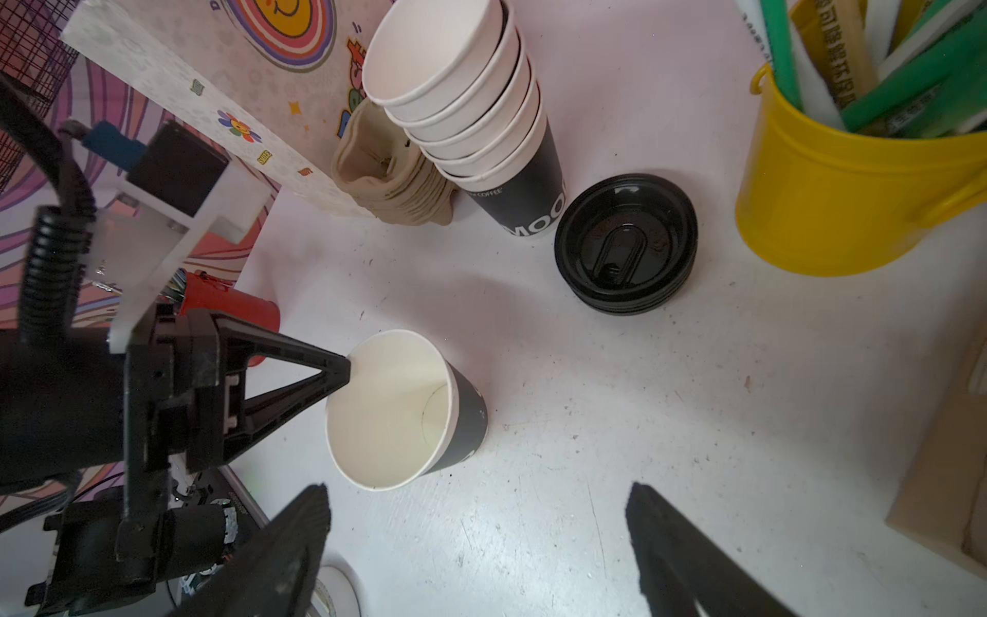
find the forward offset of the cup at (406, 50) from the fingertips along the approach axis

About 0.185 m.

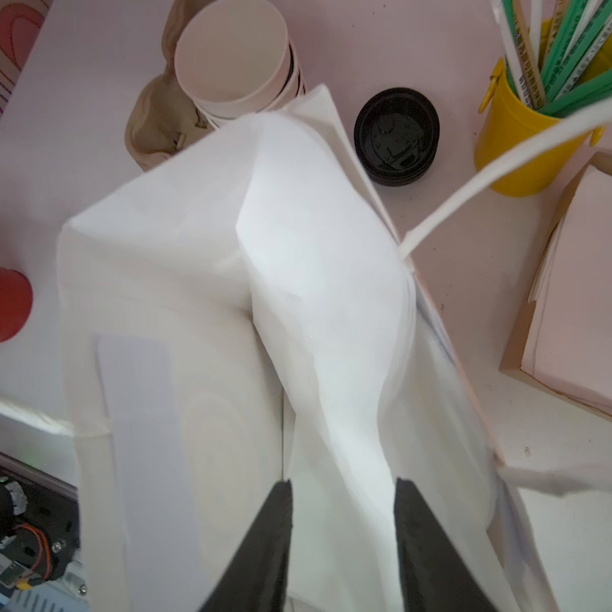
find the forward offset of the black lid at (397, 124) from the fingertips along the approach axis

About 0.373 m.

